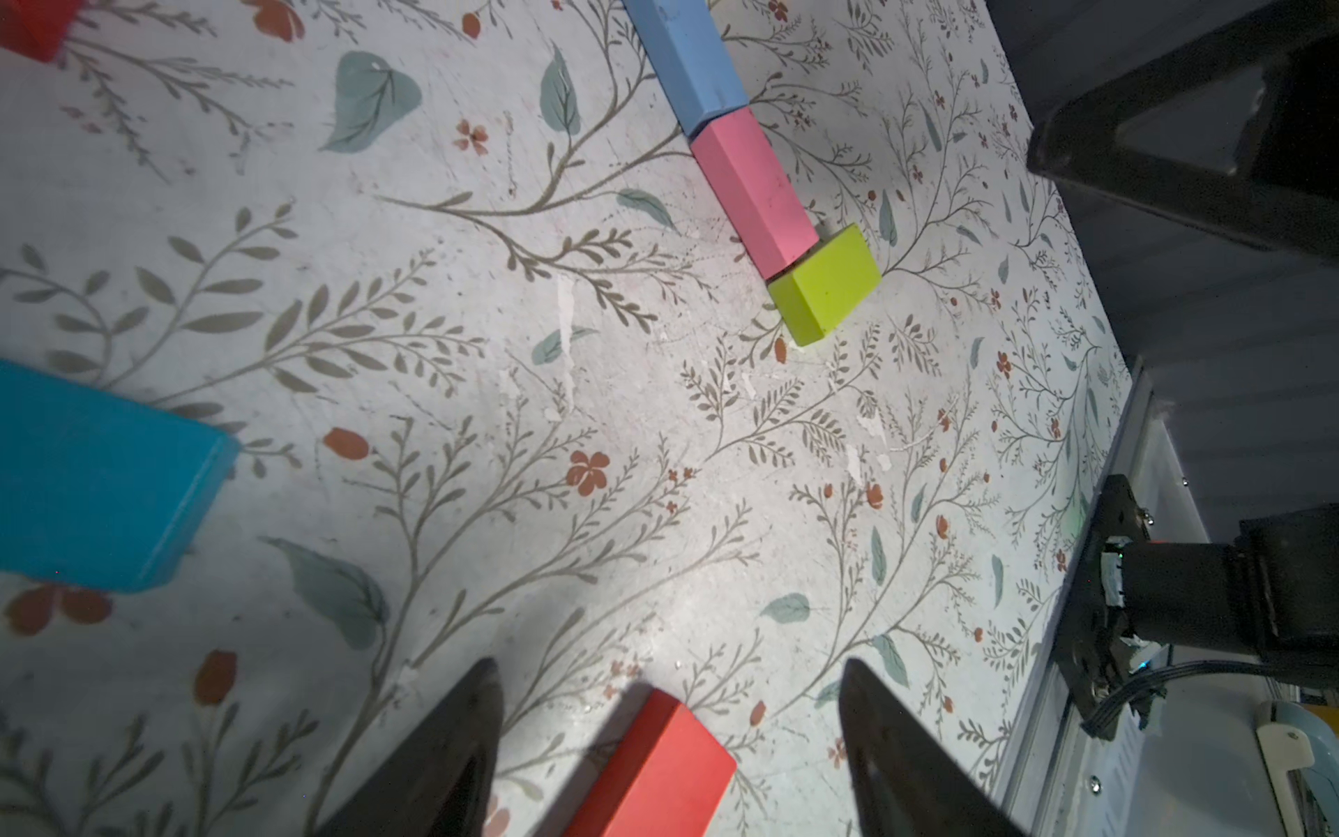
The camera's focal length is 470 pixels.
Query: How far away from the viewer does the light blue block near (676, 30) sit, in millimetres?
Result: 180 millimetres.
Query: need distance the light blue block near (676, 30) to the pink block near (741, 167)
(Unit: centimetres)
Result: It comes to 5.3 centimetres.
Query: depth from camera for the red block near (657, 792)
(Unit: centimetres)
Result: Approximately 12.5 centimetres.
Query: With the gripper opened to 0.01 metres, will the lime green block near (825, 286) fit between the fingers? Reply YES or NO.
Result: NO
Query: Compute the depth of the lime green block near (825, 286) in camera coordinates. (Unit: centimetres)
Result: It's about 20.3 centimetres away.
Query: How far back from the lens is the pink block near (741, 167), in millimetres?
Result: Its depth is about 187 millimetres.
